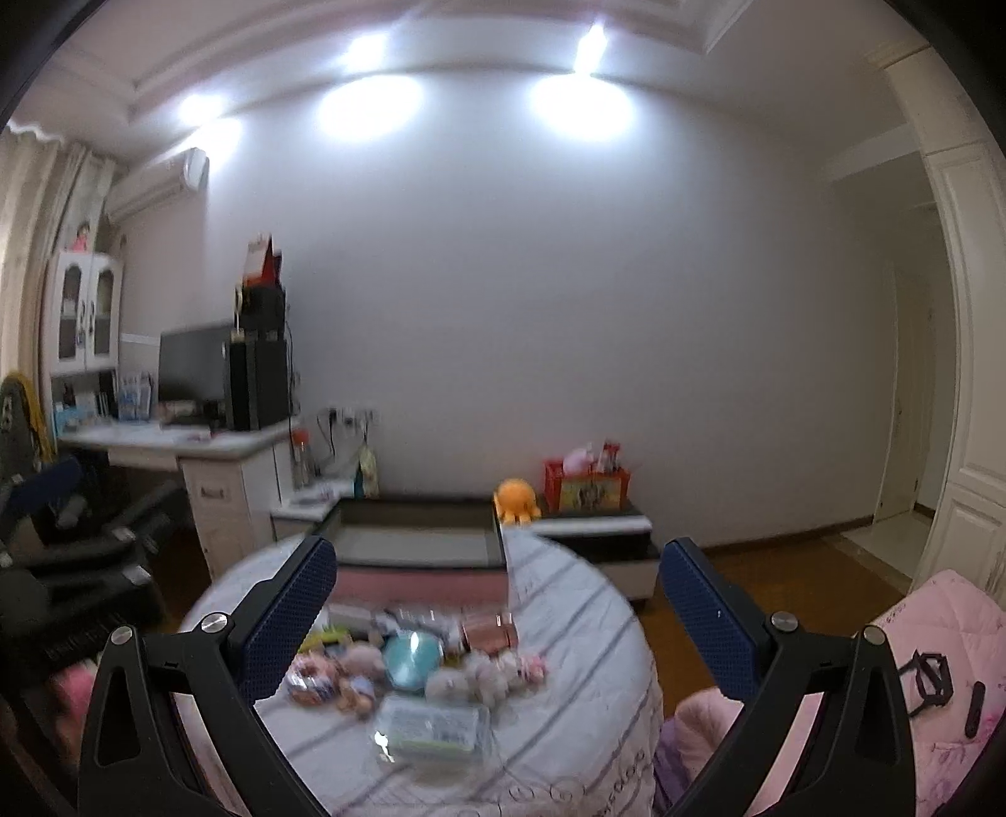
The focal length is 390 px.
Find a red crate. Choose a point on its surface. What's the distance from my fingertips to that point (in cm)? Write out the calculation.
Where the fingertips would meet: pixel (498, 537), depth: about 12.9 cm
Red crate: pixel (588, 492), depth: about 149.0 cm
Ahead = object depth - fingertip depth = 149.0 - 12.9 = 136.1 cm
Right of the fingertips: about 36.8 cm
Down from the fingertips: about 20.8 cm
Distance = sqrt(ahead^2 + right^2 + down^2) = sqrt(136.1^2 + 36.8^2 + 20.8^2) = 142.5 cm
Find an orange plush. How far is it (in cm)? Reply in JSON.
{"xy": [515, 498], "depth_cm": 139.5}
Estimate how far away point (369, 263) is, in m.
1.501
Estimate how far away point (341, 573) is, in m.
0.432
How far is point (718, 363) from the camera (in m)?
1.642
